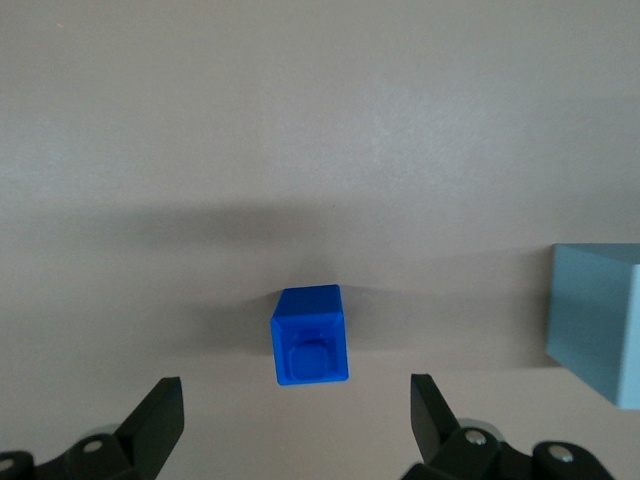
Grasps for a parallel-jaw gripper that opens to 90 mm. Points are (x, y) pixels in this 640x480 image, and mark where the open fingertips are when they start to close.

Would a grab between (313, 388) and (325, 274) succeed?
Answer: Yes

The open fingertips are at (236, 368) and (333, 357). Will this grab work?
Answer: No

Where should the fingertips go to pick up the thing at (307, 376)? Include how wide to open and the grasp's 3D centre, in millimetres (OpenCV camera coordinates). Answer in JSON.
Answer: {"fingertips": [[261, 339], [361, 331]], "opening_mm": 69, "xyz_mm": [-9, 66, 267]}

